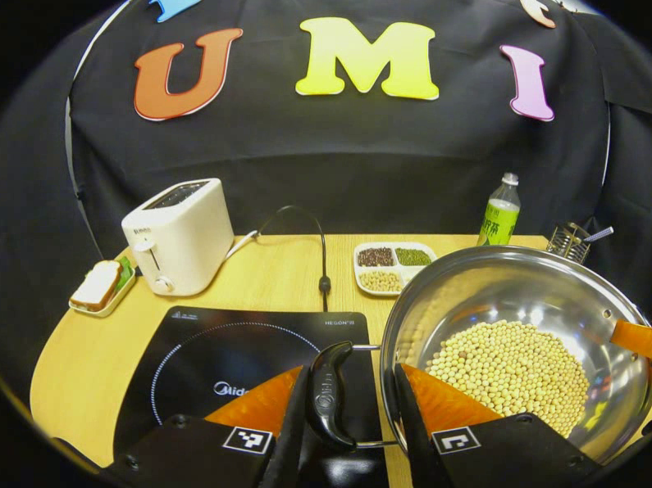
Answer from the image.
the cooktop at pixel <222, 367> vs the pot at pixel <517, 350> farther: The cooktop.
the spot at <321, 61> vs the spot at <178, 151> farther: The spot at <178, 151>.
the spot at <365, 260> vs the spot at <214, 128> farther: The spot at <214, 128>.
